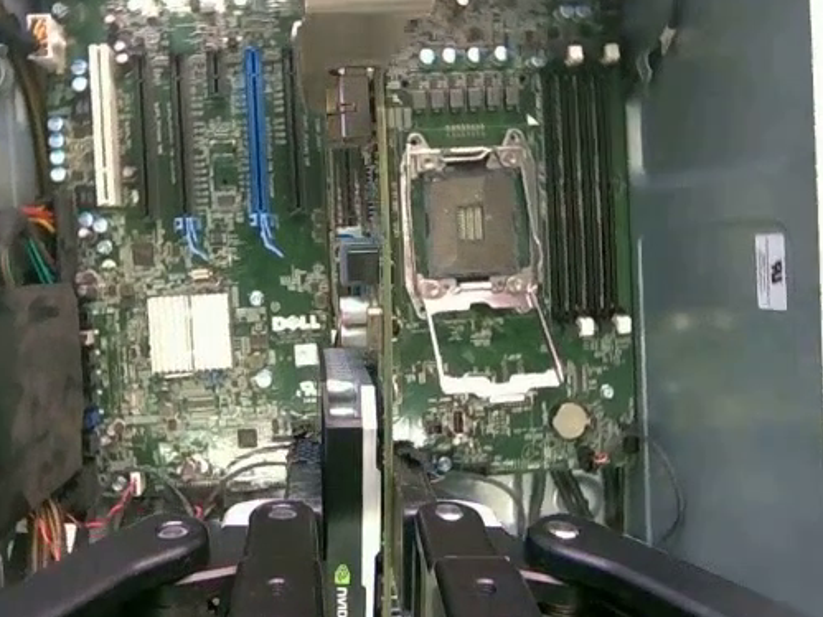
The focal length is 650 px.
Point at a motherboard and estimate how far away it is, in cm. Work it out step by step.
Pixel: (235, 231)
Opposite edges: (76, 213), (624, 186)
Apparent size = sqrt((624 - 76)^2 + (213 - 186)^2) = 549 px
True size: about 30.5 cm
Distance = focal length * true size / apparent size = 650 * 30.5 / 549 = 36.1 cm
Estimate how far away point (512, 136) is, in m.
0.36
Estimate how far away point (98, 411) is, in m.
0.36
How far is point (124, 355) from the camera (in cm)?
36.0
